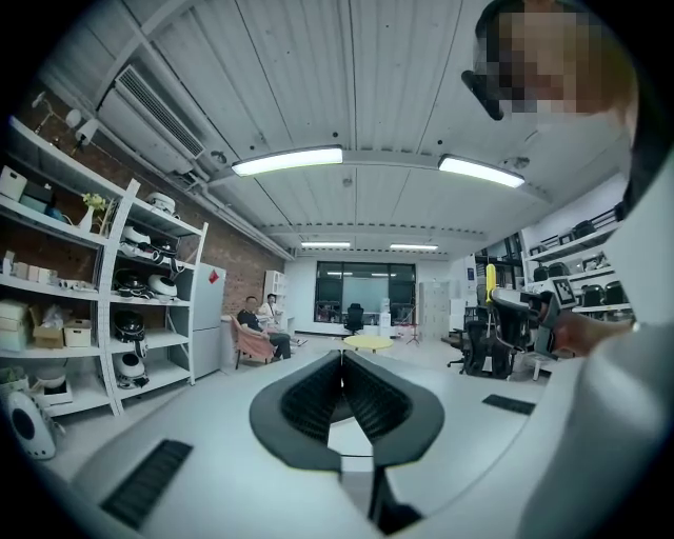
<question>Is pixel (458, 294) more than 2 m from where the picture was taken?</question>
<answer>Yep.</answer>
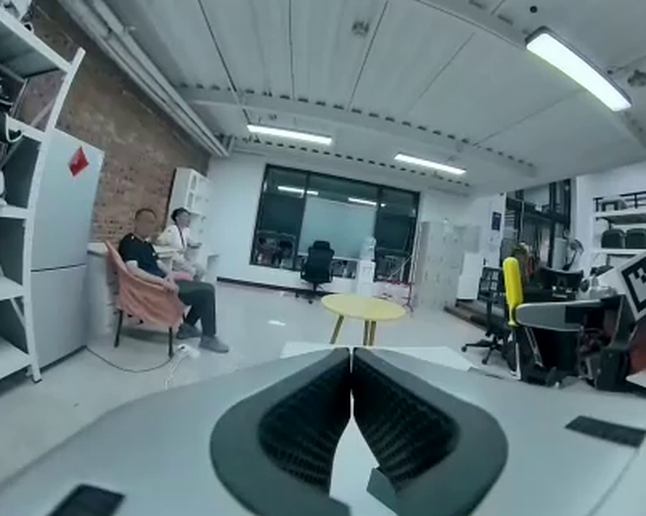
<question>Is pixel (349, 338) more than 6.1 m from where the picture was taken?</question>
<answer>Nope.</answer>
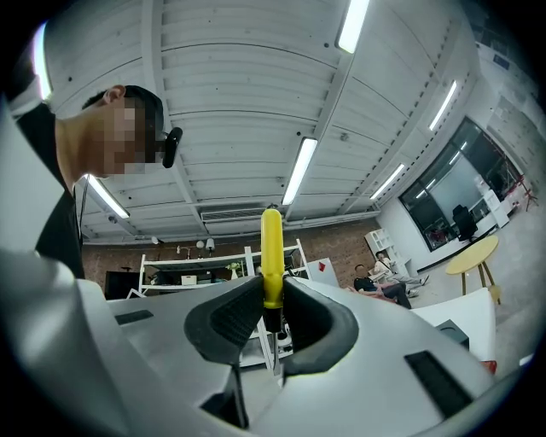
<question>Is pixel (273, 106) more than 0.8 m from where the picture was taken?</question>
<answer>Yep.</answer>
